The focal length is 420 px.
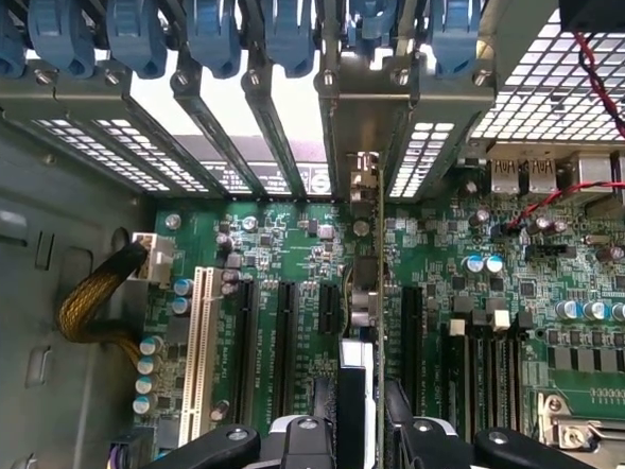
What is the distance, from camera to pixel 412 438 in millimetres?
100

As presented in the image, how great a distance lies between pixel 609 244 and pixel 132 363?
0.818 ft

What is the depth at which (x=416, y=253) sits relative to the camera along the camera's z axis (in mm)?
212

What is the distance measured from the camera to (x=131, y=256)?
0.550 ft

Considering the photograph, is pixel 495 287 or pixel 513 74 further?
pixel 495 287

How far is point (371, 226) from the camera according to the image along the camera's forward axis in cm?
21.6

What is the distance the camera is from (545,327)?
200 millimetres

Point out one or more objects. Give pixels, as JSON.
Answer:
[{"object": "braided yellow cable", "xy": [91, 309]}, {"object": "gpu", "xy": [369, 324]}]

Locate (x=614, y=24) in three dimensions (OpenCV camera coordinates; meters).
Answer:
(0.067, -0.046, 0.089)

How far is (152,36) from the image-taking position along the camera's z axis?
10.7 cm

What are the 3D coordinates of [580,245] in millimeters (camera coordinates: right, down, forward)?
(136, 6, 206)

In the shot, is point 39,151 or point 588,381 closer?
point 39,151

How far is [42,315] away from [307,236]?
11.9 centimetres

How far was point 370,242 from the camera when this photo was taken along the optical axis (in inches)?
8.46

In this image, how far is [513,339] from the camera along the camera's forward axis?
0.194m

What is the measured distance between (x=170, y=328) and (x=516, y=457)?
0.169 meters

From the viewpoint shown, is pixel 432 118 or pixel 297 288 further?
pixel 297 288

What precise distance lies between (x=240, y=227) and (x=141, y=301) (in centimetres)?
6.3
